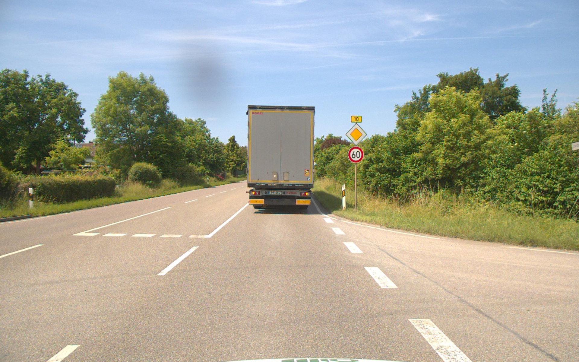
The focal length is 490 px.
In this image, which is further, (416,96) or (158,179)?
(416,96)

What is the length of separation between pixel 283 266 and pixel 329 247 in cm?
229

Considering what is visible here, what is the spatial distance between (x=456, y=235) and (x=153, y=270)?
25.0ft

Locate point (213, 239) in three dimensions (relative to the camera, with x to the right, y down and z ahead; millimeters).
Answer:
(-1873, 1365, 11296)

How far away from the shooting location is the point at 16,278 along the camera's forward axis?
6.95 meters

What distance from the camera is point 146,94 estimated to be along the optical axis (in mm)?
47453

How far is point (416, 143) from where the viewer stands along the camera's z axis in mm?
24027

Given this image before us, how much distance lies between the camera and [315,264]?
8.45 m

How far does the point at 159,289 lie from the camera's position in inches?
254

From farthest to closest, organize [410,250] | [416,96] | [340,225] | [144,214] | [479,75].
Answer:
[479,75] > [416,96] > [144,214] > [340,225] > [410,250]

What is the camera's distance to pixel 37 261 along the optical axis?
850cm

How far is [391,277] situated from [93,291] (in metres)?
4.21

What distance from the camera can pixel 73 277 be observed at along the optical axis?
7129 millimetres

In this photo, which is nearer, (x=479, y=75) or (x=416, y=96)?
(x=416, y=96)

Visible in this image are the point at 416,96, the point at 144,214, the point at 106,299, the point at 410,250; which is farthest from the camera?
the point at 416,96

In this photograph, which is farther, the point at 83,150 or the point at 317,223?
the point at 83,150

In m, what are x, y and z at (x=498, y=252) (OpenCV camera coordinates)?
(3.96, 1.39, 9.44)

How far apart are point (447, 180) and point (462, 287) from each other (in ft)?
54.6

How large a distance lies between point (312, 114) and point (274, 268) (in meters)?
10.9

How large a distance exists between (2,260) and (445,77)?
2490 inches

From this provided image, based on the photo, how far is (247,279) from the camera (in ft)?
23.5

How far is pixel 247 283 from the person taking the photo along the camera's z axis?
691 cm

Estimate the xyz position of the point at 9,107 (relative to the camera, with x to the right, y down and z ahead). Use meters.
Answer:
(-37.08, -8.81, 63.44)
